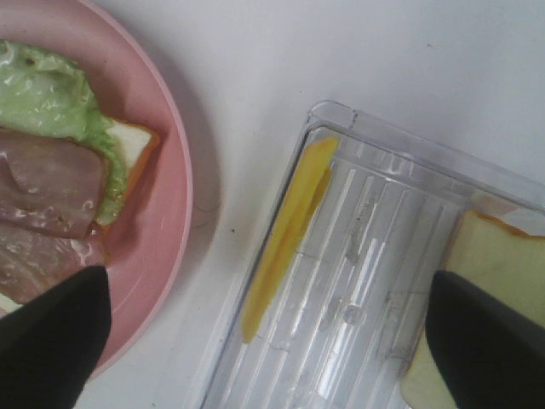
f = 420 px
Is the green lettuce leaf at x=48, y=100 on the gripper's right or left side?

left

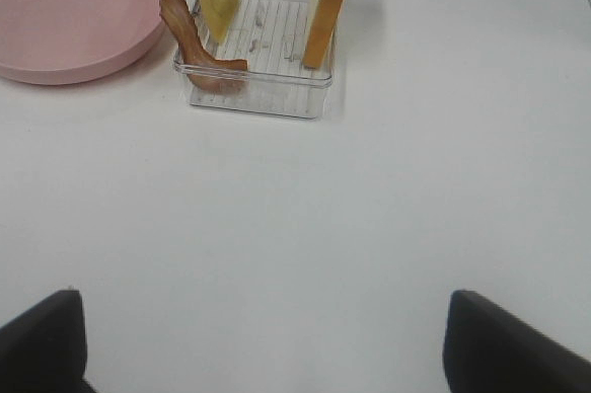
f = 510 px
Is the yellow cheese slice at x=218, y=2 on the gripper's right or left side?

left

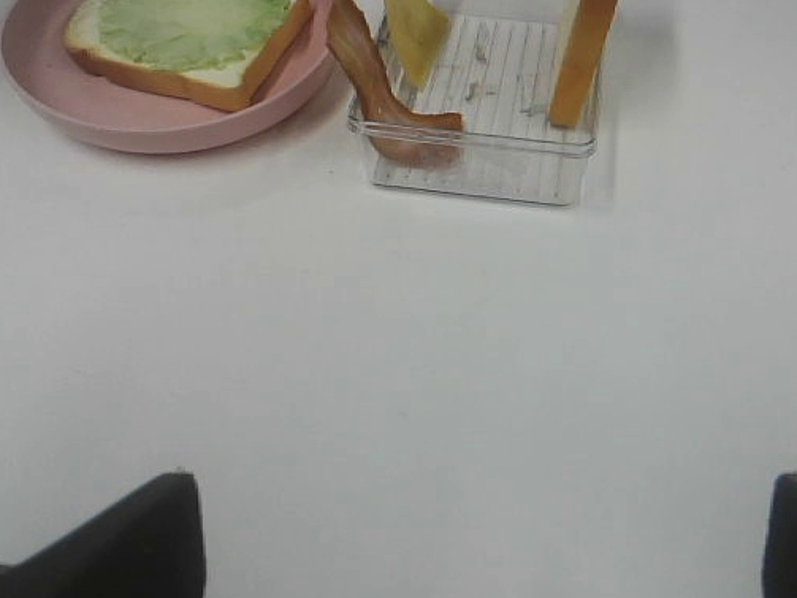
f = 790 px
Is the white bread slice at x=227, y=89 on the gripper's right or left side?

left

